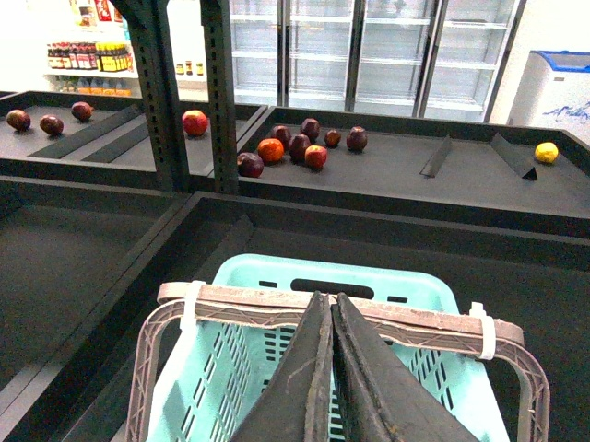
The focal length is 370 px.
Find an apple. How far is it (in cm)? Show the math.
Location: (316, 154)
Edges: (316, 145), (316, 168)
Apparent size = 168 - 145 = 23 px
Actual size: about 7.7 cm
Distance = focal length * actual size / apparent size = 370 * 7.7 / 23 = 123.9 cm
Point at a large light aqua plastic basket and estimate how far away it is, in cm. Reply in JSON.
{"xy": [219, 367], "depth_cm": 42.2}
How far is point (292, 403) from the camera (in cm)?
6.1
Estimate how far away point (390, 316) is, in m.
0.252
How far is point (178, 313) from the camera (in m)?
0.270
